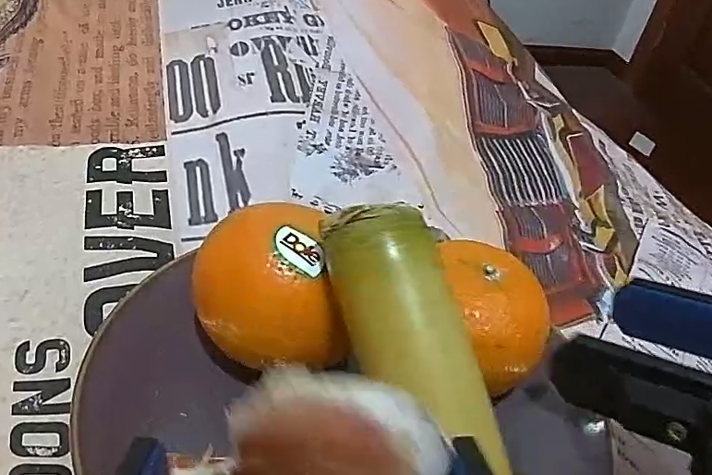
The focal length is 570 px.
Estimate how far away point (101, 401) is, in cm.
17.8
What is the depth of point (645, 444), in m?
0.210
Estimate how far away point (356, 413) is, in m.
0.110
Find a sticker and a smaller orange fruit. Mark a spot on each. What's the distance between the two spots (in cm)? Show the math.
Sticker: at (297, 248), depth ≈ 18.3 cm
Smaller orange fruit: at (502, 302), depth ≈ 19.5 cm
Difference across the image ≈ 7.5 cm
Depth difference = 19.5 − 18.3 = 1.2 cm
Distance = √(difference across the image² + depth difference²) = √(7.5² + 1.2²) = 7.6 cm
